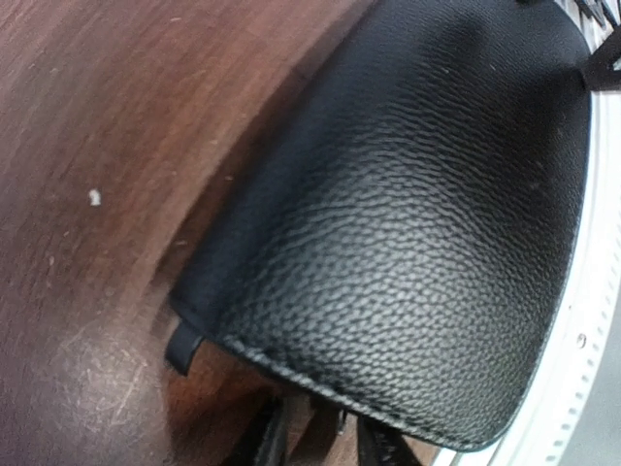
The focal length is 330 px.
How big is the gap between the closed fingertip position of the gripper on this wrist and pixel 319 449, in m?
0.021

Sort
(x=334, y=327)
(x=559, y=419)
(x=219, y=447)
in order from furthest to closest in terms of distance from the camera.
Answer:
(x=559, y=419), (x=219, y=447), (x=334, y=327)

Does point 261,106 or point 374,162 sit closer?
point 374,162

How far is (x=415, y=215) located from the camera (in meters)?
0.076

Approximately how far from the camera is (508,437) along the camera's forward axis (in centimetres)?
12.9

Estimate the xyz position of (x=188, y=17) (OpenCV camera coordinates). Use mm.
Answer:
(-45, -77, 88)

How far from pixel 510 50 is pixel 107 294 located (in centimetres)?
16.2

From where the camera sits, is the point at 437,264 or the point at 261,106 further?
the point at 261,106

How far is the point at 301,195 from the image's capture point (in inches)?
2.79

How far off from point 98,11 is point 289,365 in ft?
0.428

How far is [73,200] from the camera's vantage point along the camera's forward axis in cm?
7.8

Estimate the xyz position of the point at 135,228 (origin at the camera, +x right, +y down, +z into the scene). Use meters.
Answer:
(-0.053, -0.004, 0.084)

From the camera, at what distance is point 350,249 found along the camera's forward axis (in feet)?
0.234

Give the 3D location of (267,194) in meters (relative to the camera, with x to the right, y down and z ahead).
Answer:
(-0.011, -0.011, 0.071)

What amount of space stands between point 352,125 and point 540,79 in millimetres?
91

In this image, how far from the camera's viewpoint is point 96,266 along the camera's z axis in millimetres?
80

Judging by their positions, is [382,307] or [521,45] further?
[521,45]

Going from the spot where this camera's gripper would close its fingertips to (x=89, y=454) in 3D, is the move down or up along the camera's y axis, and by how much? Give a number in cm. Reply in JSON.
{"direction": "down", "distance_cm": 1.7}

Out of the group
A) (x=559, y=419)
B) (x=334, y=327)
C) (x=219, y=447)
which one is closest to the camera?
(x=334, y=327)

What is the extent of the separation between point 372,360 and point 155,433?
73 millimetres

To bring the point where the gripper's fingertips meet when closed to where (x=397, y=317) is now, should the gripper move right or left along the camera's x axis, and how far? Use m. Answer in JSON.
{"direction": "right", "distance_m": 0.017}

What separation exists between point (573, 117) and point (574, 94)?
16 mm

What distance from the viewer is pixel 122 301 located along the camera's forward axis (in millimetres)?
82

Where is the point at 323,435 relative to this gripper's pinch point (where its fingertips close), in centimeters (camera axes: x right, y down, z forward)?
(0.1, 1.4, 0.7)

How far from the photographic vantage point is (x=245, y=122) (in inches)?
3.72

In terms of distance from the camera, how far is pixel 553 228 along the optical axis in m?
0.089

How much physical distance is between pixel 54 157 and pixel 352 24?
115mm
